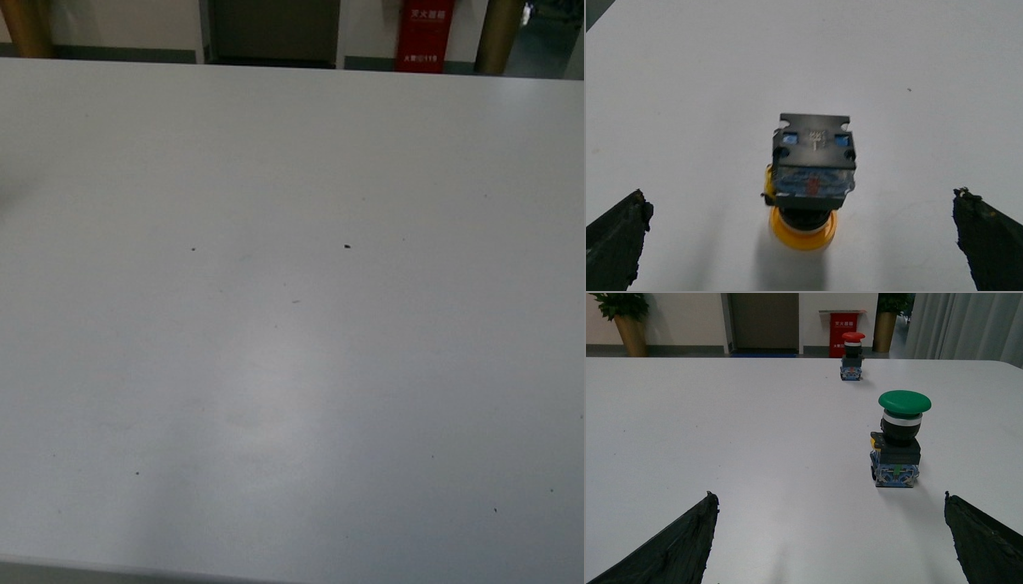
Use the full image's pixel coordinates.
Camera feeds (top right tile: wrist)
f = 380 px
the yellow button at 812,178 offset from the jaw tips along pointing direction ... 4.9 centimeters
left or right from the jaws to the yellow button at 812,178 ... right
